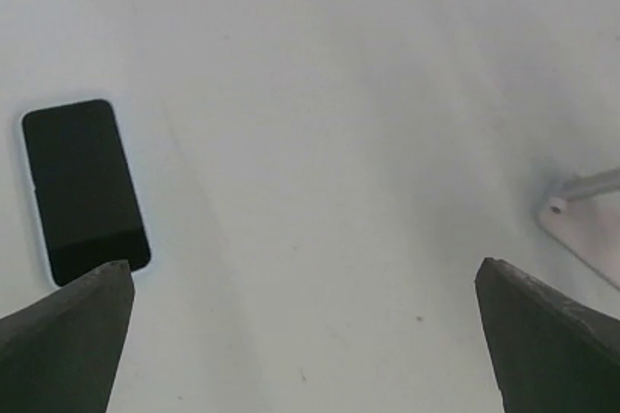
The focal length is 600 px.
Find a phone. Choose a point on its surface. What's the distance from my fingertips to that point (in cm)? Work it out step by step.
Where the fingertips would meet: at (302, 263), depth: about 14.9 cm
Phone: at (89, 214), depth: about 43.4 cm
Ahead = object depth - fingertip depth = 43.4 - 14.9 = 28.5 cm
Right of the fingertips: about -16.0 cm
Down from the fingertips: about -0.2 cm
Distance = sqrt(ahead^2 + right^2 + down^2) = sqrt(28.5^2 + (-16.0)^2 + (-0.2)^2) = 32.7 cm
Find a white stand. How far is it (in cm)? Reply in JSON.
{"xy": [614, 244], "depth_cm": 54.4}
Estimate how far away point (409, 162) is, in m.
0.528
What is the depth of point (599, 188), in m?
0.496
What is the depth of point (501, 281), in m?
0.129
